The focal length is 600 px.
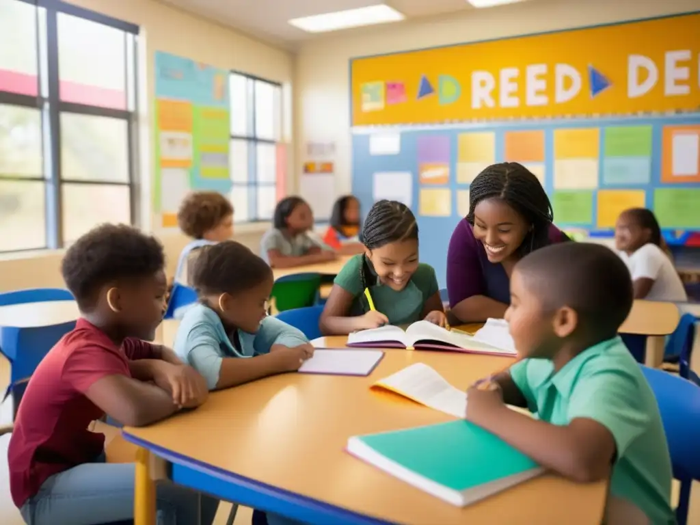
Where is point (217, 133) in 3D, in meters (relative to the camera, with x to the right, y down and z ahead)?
(-1.27, -1.23, 5.78)

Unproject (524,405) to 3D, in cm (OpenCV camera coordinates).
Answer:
(33, 27, 116)

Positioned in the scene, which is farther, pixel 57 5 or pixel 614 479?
pixel 57 5

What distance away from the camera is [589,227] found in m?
5.33

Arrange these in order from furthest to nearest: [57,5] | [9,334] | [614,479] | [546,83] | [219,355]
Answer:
[546,83] → [57,5] → [9,334] → [219,355] → [614,479]

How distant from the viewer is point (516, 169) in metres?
1.88

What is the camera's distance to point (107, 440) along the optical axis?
5.02 ft

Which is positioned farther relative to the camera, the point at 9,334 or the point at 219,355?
the point at 9,334

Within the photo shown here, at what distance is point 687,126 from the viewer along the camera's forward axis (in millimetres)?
4875

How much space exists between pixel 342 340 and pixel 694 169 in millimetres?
4274

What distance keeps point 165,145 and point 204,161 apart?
1.53ft

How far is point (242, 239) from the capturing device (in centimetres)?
616

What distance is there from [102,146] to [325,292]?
2.47 m

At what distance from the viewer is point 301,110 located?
6848 millimetres

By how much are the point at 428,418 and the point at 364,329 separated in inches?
28.7

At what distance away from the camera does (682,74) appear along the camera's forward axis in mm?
4867

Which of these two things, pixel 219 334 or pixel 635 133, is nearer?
pixel 219 334

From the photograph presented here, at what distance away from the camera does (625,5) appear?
505 cm

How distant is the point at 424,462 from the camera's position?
0.86 meters

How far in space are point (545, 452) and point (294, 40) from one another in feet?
20.8

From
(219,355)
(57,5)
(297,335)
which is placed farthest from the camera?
(57,5)

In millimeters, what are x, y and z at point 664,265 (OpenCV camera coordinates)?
(1733, 17, 3326)

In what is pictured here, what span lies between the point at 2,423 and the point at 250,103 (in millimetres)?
4366
